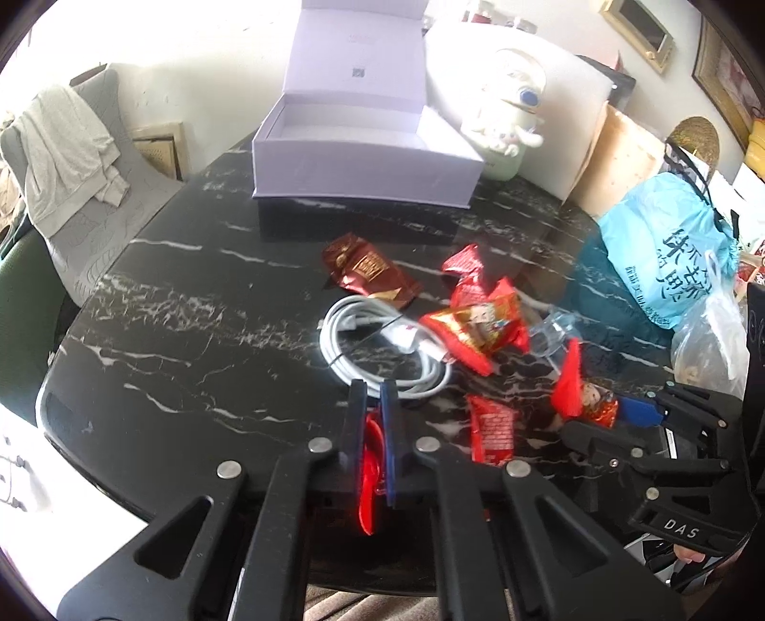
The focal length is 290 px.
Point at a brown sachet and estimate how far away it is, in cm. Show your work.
Position in the image: (368, 272)
Edges: (329, 243), (406, 307)
Size in the image = √((406 − 329)² + (307 − 243)²) = 100 px
True size ≈ 6.9 cm
Distance from the camera = focal length × true size ÷ size in the image = 290 × 6.9 ÷ 100 = 20.0 cm
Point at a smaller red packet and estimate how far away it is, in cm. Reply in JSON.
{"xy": [492, 430], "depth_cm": 14.0}
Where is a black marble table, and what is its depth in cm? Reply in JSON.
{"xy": [191, 310], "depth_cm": 16.9}
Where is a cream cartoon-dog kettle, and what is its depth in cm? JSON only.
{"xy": [511, 114], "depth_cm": 27.2}
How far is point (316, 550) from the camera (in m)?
0.10
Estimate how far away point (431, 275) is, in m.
0.22
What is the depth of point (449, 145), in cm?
32.1
